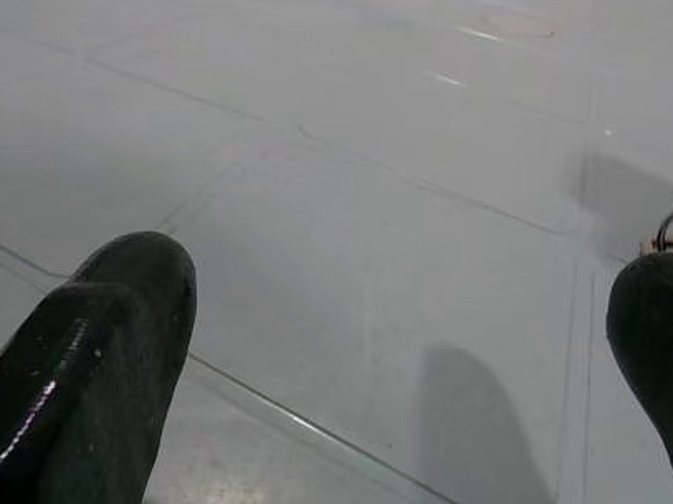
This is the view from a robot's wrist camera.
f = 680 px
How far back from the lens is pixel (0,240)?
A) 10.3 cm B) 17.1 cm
B
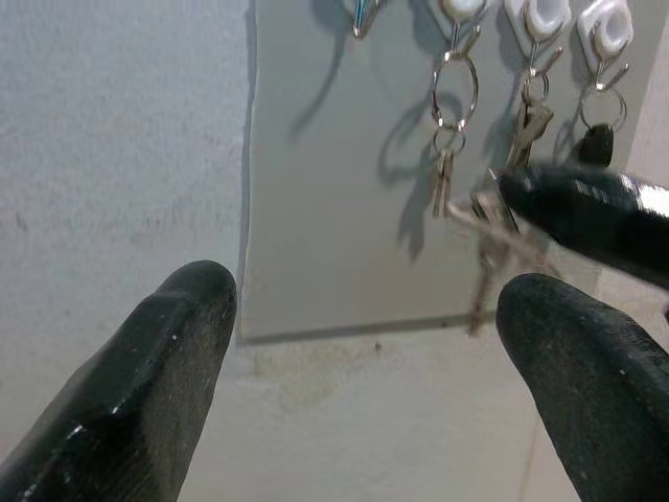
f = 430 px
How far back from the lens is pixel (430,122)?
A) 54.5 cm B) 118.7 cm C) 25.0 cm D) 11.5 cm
C
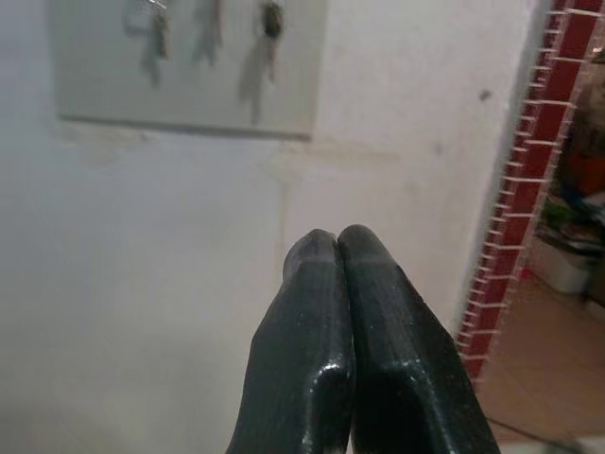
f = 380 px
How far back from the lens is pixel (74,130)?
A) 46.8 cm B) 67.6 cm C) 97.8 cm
A
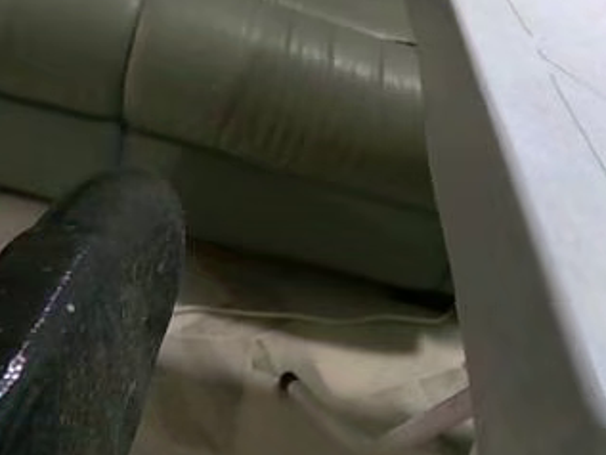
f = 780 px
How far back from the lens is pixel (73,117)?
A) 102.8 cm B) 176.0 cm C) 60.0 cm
A
